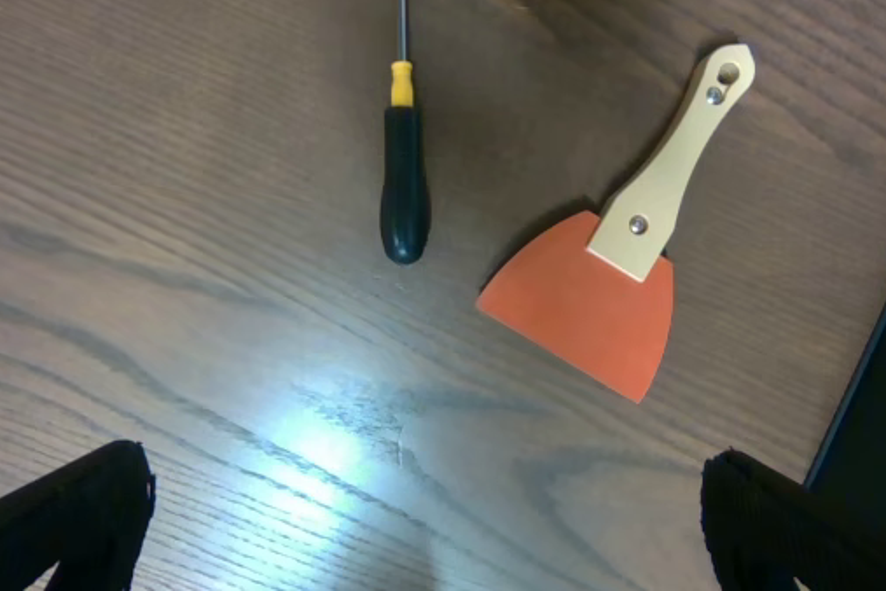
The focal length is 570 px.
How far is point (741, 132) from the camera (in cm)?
29.6
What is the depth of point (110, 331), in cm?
29.1
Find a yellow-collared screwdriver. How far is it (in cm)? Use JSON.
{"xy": [404, 203], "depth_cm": 27.4}
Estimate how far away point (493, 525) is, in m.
0.300
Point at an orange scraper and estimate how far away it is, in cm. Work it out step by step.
Location: (579, 292)
Opposite edges: (556, 355), (741, 44)
Span in the image = sqrt((741 - 556)**2 + (355 - 44)**2) = 362 px
Physical span ~ 17.9 cm
Depth = focal length * physical span / span in the image = 570 * 17.9 / 362 = 28.2 cm
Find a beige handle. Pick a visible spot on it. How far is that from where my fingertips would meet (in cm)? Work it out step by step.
Where the fingertips would meet: pixel (425, 478), depth ~ 9.5 cm
Beige handle: pixel (629, 238), depth ~ 28.1 cm
Ahead = object depth - fingertip depth = 28.1 - 9.5 = 18.6 cm
Right of the fingertips ~ 9.9 cm
Down from the fingertips ~ -5.3 cm
Total distance = sqrt(ahead**2 + right**2 + down**2) = sqrt(18.6**2 + 9.9**2 + (-5.3)**2) = 21.7 cm
